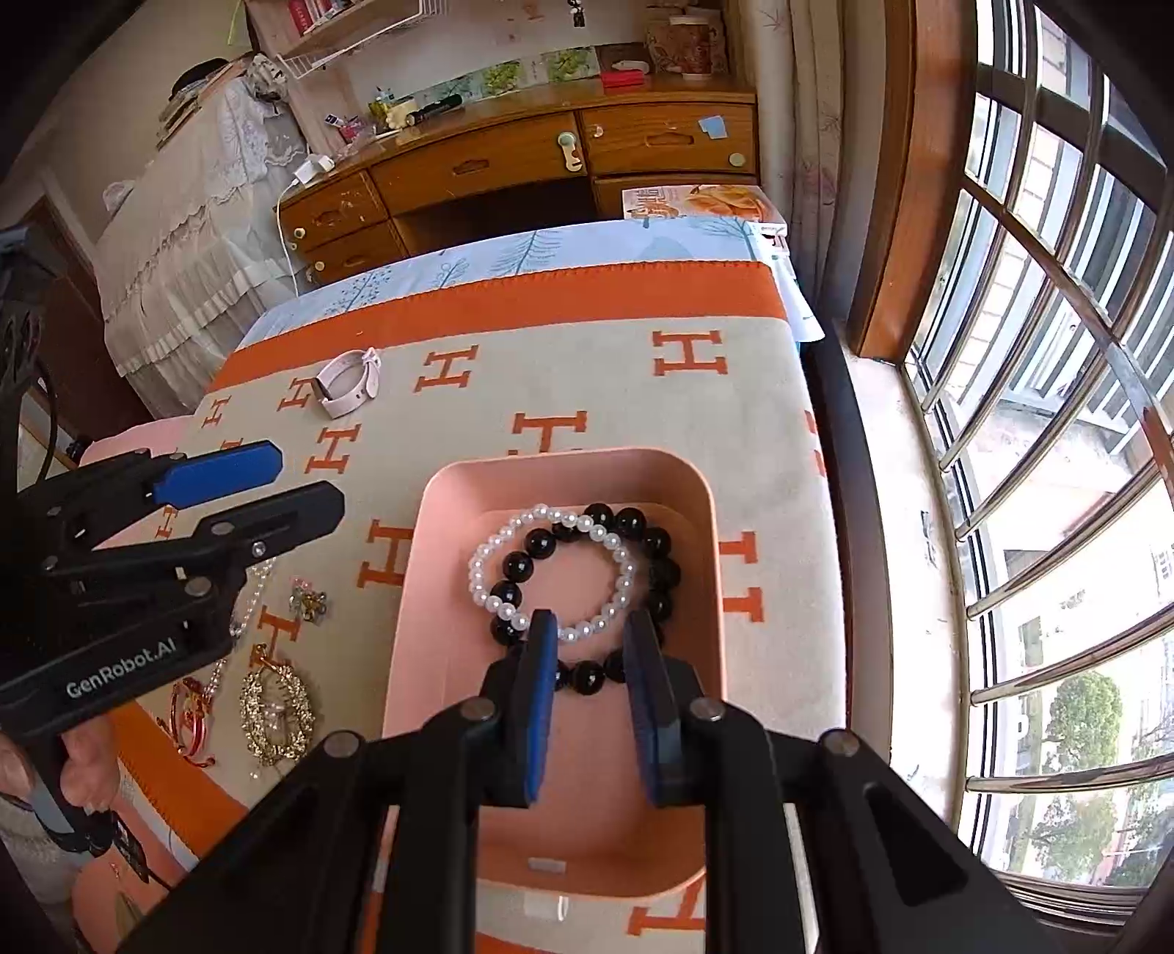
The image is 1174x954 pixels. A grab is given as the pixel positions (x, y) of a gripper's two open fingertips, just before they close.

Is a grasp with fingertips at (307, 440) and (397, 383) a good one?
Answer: No

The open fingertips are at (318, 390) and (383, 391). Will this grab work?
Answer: Yes

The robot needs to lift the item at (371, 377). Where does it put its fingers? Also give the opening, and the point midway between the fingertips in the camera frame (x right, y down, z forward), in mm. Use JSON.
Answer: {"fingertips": [[316, 415], [389, 349]], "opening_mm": 83, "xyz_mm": [-196, -103, 326]}

